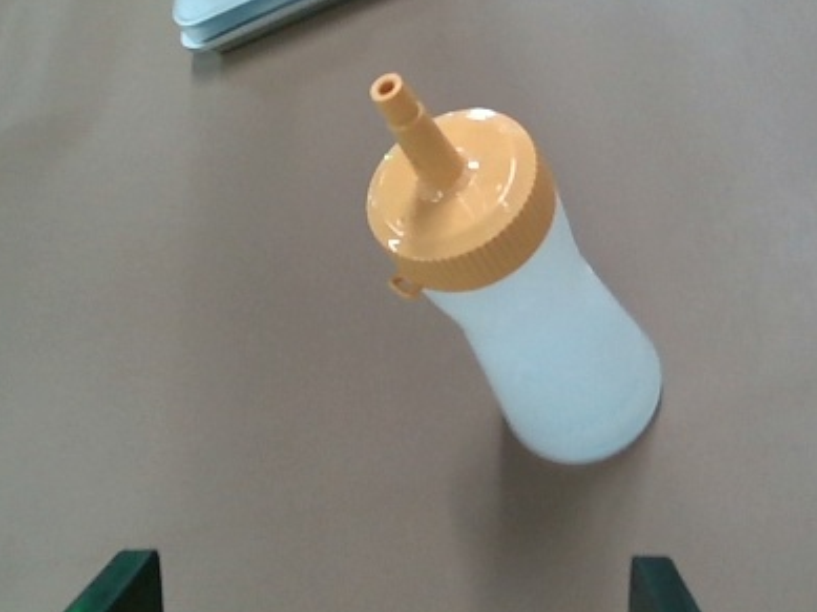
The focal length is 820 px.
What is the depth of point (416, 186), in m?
0.228
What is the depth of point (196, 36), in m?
0.568
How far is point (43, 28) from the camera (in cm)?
71.1
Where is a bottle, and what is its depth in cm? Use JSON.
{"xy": [467, 215], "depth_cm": 21.9}
